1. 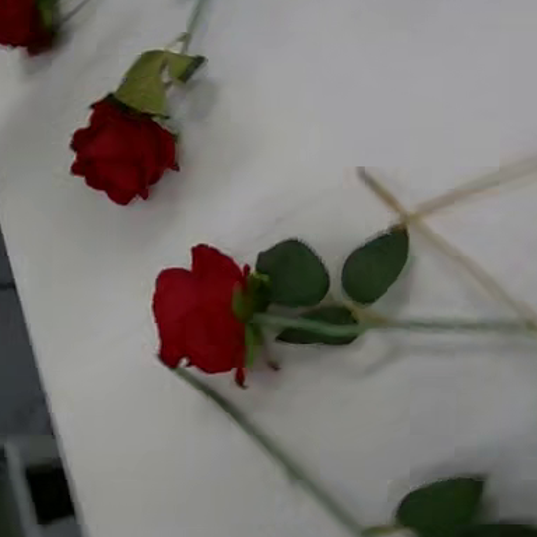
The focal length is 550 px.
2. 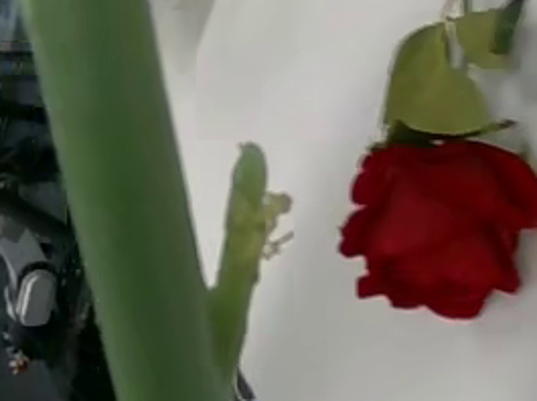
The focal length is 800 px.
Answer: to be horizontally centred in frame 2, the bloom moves left.
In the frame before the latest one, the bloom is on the left.
